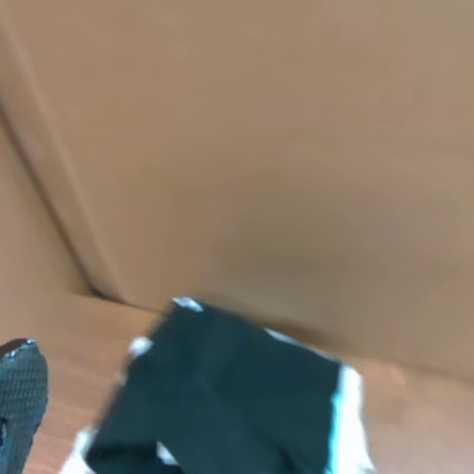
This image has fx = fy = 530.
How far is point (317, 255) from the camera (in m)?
0.584
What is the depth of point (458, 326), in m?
0.610
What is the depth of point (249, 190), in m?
0.538
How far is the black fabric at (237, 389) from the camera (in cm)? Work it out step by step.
True span ≈ 20.3 cm
Opposite edges: (120, 389), (335, 389)
Apparent span = 335 - 120 = 215 px
Distance from the camera = focal length × true span / apparent span = 530 × 20.3 / 215 = 50.0 cm
